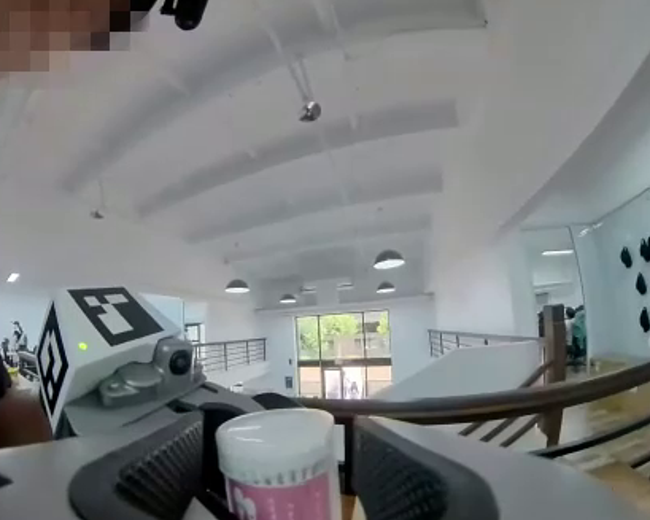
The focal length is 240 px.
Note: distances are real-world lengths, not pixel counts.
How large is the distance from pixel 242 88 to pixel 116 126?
5.254ft

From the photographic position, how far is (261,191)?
400.7cm

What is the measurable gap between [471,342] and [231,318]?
18.495ft

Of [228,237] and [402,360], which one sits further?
[402,360]

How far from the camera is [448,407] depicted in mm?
603

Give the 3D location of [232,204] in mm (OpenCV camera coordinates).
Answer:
(-1655, -1060, 4203)

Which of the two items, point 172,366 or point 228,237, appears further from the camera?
point 228,237

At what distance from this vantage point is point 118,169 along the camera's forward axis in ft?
8.935

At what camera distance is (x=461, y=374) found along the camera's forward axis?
1854mm

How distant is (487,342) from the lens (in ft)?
10.647

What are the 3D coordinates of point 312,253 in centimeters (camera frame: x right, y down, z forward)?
(-29.4, -15.2, 572.3)

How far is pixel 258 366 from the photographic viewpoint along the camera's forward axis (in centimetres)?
603.1

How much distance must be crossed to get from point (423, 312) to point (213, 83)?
250.87 inches

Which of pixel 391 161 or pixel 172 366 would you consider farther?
pixel 391 161

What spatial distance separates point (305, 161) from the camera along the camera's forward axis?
11.480ft

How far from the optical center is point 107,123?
1.978 metres

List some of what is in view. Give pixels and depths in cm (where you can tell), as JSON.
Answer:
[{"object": "white lid", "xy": [278, 439]}, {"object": "container", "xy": [282, 493], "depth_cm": 7.9}]

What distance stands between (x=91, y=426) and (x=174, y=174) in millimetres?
4089
